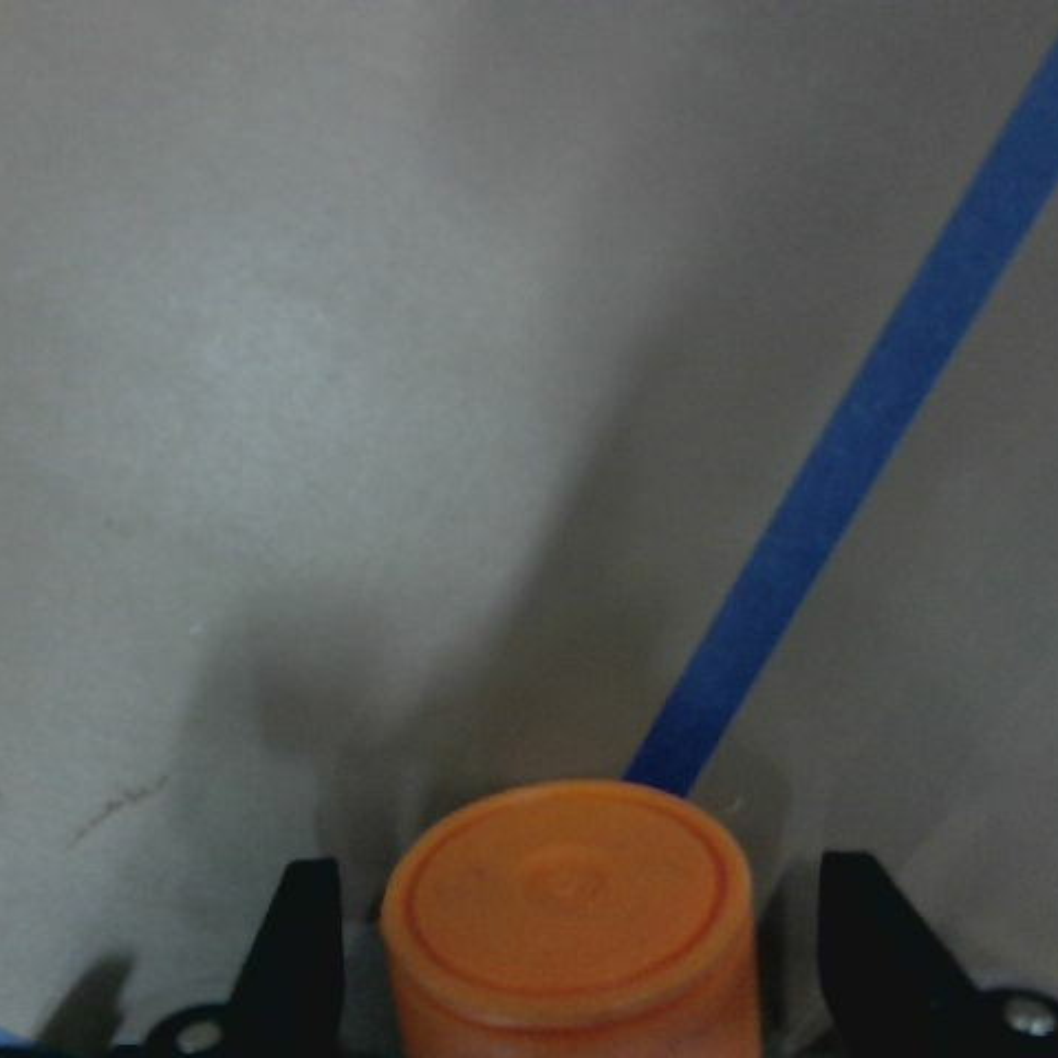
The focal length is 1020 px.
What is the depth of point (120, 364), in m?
0.133
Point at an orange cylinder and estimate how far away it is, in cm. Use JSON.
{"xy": [569, 920], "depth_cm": 11.9}
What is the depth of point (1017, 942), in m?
0.162
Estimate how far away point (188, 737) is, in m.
0.148
